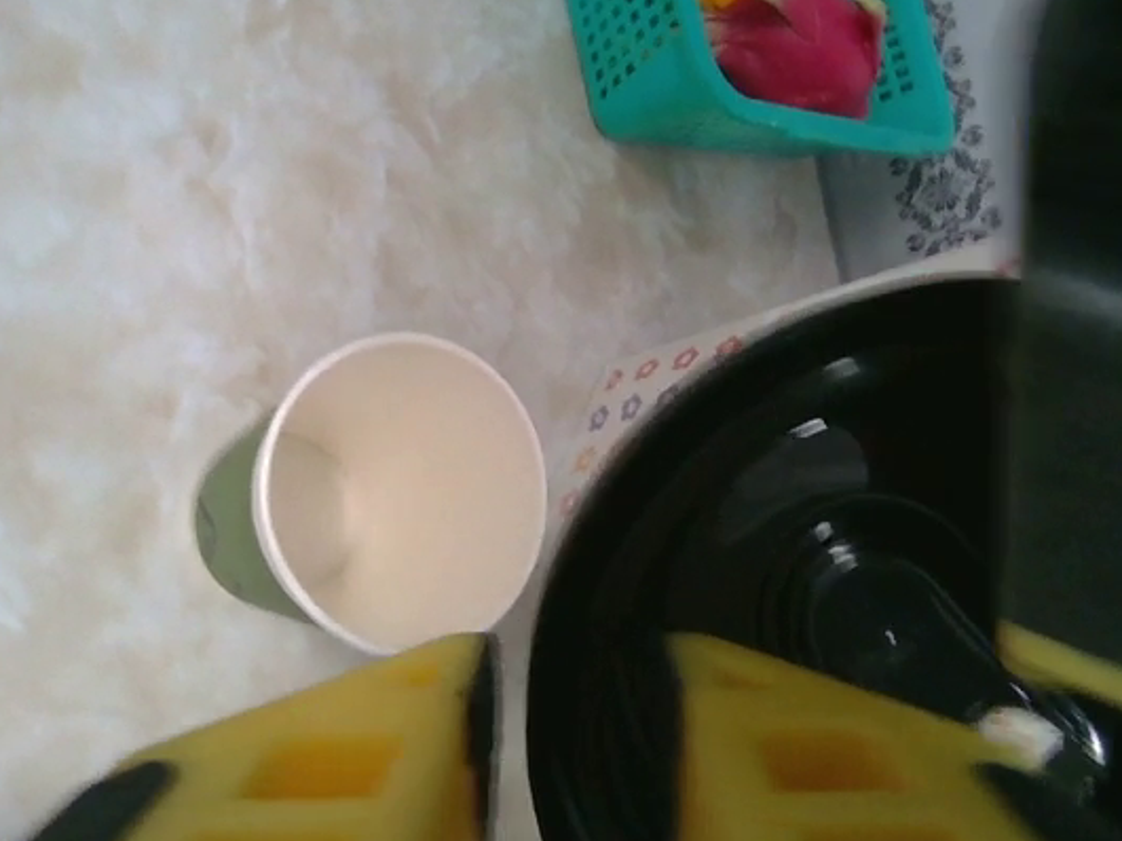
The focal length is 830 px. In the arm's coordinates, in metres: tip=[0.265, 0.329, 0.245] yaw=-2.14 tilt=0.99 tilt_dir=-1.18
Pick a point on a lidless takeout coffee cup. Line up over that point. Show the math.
Lidless takeout coffee cup: pixel (398, 491)
Where the gripper would land: (88, 640)
Gap right in the image ≈ 0.093 m
Gap up in the image ≈ 0.053 m
Image right, in the arm's axes = (cos(yaw), sin(yaw)) = (cos(-2.14), sin(-2.14)) = (-0.539, -0.842)
Image up, in the arm's axes = (-sin(yaw), cos(yaw)) = (0.842, -0.539)
Move = gap right · image right + gap up · image up = 0.093 · (-0.539, -0.842) + 0.053 · (0.842, -0.539) = (-0.006, -0.107) m
New position = tip + move = (0.265, 0.329) + (-0.006, -0.107) = (0.259, 0.222) m
Length of the move = √((-0.006)² + (-0.107)²) = 0.107 m
Lined up to begin with (within 0.02 m)? 0.107 ≥ 0.02, so no
